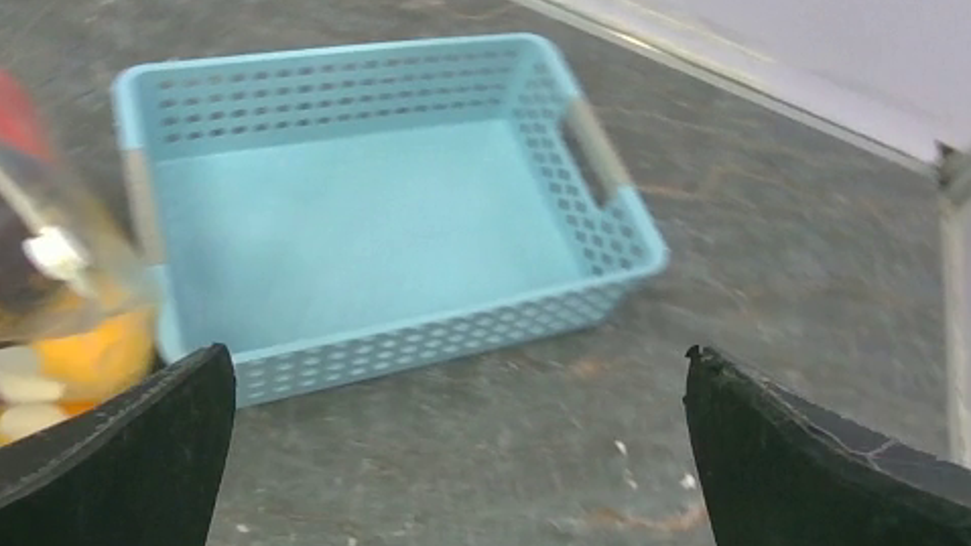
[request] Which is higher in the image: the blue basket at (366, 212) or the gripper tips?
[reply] the blue basket at (366, 212)
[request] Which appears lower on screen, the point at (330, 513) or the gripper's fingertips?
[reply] the point at (330, 513)
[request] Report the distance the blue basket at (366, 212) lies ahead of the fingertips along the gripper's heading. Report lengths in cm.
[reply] around 29.8 centimetres
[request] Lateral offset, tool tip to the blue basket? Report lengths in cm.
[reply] 6.7 centimetres left
